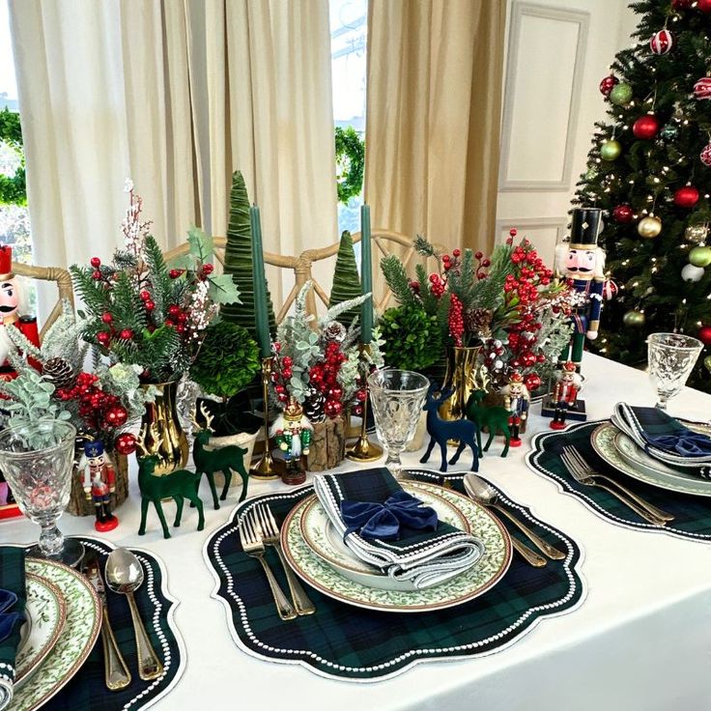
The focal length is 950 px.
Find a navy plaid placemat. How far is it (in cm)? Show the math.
Pixel: (384, 632)
Opposite edges: (216, 597), (582, 597)
Apparent span = 582 − 216 = 366 px
Real span ≈ 41.3 cm
Distance = focal length × real span ÷ apparent span = 950 × 41.3 ÷ 366 = 107.2 cm
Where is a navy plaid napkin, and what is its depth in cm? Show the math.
Pixel: (411, 544)
Opposite edges: (314, 478), (463, 571)
Apparent span = √((463 − 314)² + (571 − 478)²) = 176 px
Real span ≈ 20.4 cm
Distance = focal length × real span ÷ apparent span = 950 × 20.4 ÷ 176 = 110.1 cm
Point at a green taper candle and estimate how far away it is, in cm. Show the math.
Pixel: (259, 286)
Opposite edges: (253, 205), (265, 357)
Apparent span = √((265 − 253)² + (357 − 205)²) = 152 px
Real span ≈ 22.0 cm
Distance = focal length × real span ÷ apparent span = 950 × 22.0 ÷ 152 = 137.5 cm
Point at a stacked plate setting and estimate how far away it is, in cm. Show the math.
Pixel: (372, 583)
Opposite edges: (287, 557), (509, 555)
Apparent span = √((509 − 287)² + (557 − 555)²) = 222 px
Real span ≈ 26.5 cm
Distance = focal length × real span ÷ apparent span = 950 × 26.5 ÷ 222 = 113.4 cm
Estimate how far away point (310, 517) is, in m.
1.209
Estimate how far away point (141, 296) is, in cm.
123.9
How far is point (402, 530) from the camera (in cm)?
113.9
